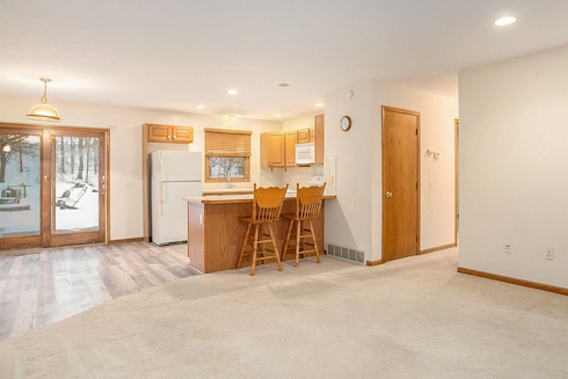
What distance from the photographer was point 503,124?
13.0 ft

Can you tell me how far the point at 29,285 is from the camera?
14.5 ft

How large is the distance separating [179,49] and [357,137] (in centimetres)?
248

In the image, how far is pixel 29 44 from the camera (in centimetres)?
375

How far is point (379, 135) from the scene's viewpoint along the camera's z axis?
4.95m

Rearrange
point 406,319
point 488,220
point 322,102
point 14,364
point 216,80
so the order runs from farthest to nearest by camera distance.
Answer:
point 322,102, point 216,80, point 488,220, point 406,319, point 14,364

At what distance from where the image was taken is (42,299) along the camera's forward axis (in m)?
3.91

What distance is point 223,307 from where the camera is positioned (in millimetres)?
3469

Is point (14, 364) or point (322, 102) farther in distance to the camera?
point (322, 102)

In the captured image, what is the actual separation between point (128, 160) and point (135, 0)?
15.3 feet

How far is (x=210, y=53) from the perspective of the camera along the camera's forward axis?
13.0 feet

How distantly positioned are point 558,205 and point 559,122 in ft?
2.68

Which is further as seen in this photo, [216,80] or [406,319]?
[216,80]

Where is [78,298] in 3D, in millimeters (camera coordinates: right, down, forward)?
(-1970, 1046, 3907)

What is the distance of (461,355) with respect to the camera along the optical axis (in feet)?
7.95

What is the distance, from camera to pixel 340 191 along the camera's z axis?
5.41m

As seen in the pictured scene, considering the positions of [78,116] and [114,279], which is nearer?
[114,279]

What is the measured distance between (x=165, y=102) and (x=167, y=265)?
2.83 metres

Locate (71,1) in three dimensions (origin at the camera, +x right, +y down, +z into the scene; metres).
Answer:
(-1.51, -1.35, 2.83)

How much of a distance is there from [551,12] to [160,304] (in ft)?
13.3

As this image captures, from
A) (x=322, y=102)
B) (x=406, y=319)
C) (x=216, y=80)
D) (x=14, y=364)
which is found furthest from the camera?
(x=322, y=102)

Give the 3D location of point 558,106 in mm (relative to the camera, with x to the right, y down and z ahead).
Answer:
(2685, -817, 3511)

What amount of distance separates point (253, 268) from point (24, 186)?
14.0 ft
